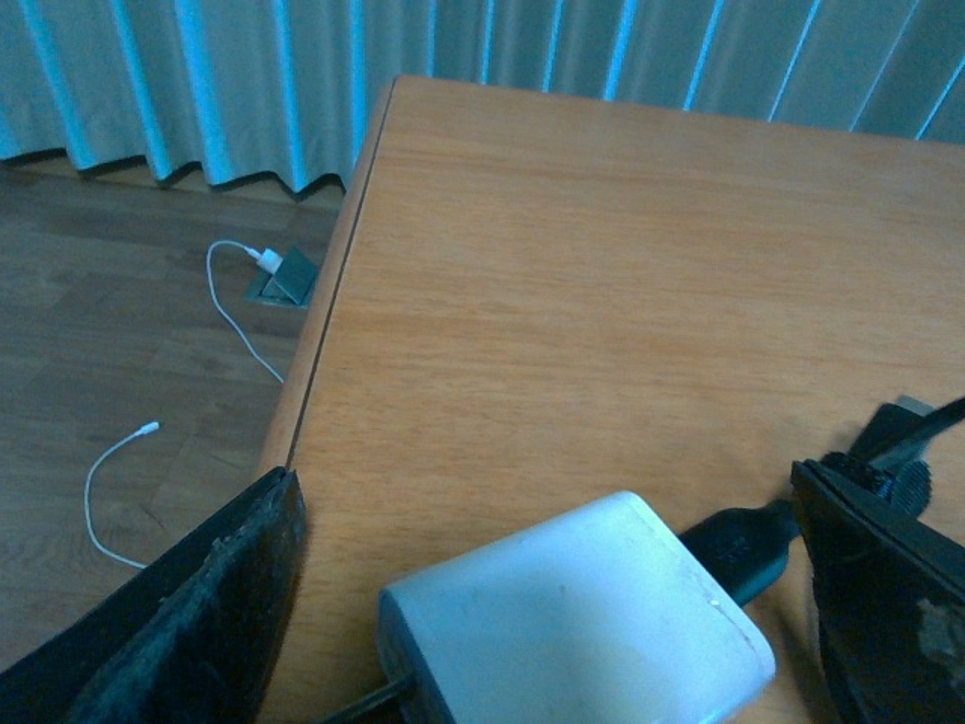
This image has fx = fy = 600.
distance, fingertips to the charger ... 1 in
